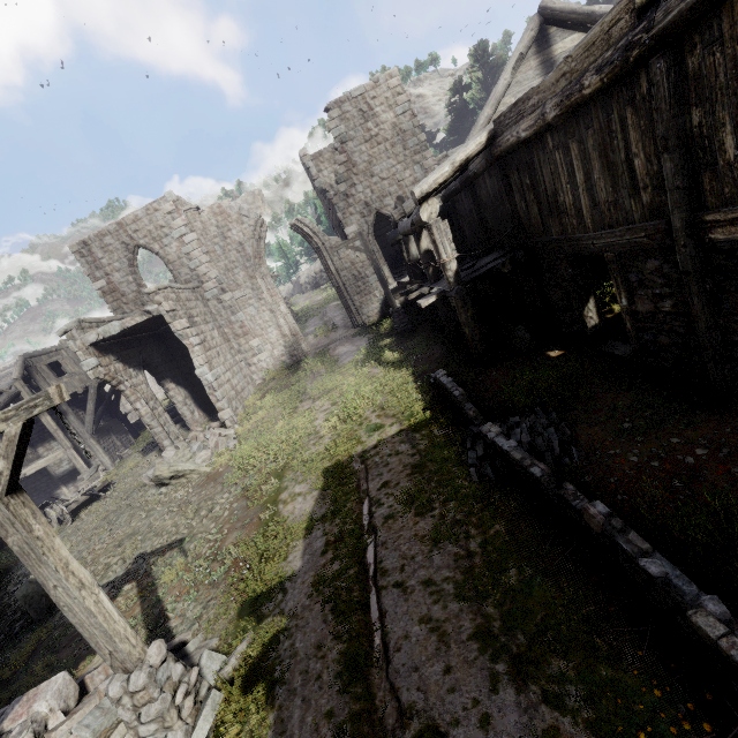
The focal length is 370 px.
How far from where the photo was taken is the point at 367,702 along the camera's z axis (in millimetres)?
4172

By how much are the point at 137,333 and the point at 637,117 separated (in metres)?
19.6

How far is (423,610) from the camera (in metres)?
4.81

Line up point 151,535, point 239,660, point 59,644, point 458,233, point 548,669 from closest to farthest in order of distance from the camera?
point 548,669 → point 239,660 → point 59,644 → point 151,535 → point 458,233

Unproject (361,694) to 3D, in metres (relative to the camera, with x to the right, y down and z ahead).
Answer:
(-0.09, 3.77, 4.27)

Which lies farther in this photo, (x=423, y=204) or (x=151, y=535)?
(x=151, y=535)

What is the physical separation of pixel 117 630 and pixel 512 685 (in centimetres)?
469

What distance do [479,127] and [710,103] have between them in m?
10.1

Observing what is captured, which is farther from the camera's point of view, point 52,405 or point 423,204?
point 423,204

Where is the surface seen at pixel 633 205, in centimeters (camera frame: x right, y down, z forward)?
(425, -262, 593)

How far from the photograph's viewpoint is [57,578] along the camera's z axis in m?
4.31

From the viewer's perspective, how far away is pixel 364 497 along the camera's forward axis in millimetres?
7535

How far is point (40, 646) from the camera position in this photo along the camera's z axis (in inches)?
331

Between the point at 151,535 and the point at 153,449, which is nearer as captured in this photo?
the point at 151,535

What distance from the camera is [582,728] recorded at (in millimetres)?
3209

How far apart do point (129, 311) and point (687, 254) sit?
74.0ft

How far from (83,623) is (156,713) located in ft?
4.69

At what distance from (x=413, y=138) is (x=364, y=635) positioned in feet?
71.2

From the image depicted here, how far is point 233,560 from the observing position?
7789 mm

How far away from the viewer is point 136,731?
463cm

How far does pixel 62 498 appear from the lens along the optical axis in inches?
631

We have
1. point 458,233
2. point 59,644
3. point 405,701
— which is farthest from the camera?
point 458,233

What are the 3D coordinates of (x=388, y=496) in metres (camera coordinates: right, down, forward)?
(0.37, 2.49, 7.21)
